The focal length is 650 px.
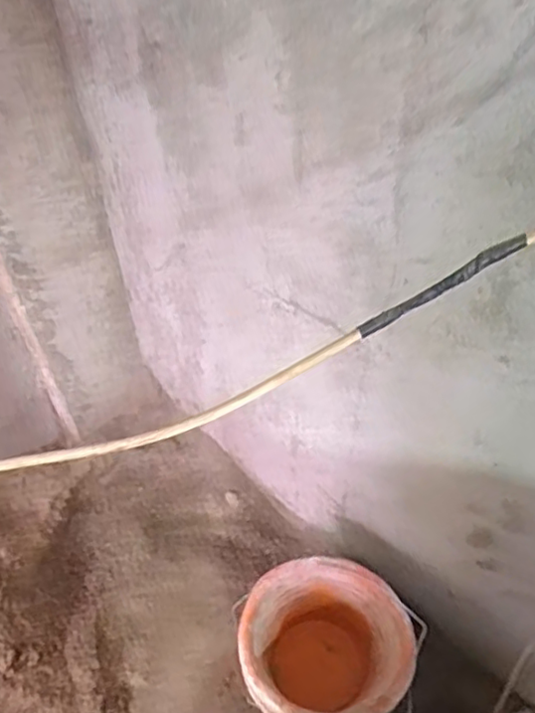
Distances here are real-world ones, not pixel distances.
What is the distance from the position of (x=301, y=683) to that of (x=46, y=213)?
93.9 centimetres

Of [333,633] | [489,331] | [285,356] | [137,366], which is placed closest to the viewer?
[489,331]

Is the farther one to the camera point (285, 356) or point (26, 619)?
point (26, 619)

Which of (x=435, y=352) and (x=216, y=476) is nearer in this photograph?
(x=435, y=352)

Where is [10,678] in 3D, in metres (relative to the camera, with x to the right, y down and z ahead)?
(-0.454, 0.568, 1.131)

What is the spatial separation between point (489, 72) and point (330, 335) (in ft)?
1.409

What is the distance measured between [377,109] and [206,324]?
59.5 centimetres

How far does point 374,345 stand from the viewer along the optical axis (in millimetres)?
841

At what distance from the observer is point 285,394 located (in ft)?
3.494

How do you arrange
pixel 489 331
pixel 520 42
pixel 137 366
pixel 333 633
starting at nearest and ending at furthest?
pixel 520 42
pixel 489 331
pixel 333 633
pixel 137 366

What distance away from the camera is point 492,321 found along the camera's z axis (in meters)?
0.679

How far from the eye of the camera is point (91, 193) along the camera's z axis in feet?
3.637

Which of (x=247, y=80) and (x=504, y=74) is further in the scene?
(x=247, y=80)

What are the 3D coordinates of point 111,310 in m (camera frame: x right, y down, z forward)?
(-0.300, -0.088, 1.258)

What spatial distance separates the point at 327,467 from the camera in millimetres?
1129

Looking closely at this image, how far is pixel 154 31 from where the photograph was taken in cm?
78.8

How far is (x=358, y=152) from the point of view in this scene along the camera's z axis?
670 millimetres

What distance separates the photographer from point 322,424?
1.056 meters

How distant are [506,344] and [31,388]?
3.050 ft

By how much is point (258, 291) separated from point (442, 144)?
1.327 ft

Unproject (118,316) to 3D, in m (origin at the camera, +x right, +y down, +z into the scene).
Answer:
(-0.292, -0.078, 1.283)

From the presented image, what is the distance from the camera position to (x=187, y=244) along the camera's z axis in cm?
100.6

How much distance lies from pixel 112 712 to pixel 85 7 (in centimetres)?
112.7
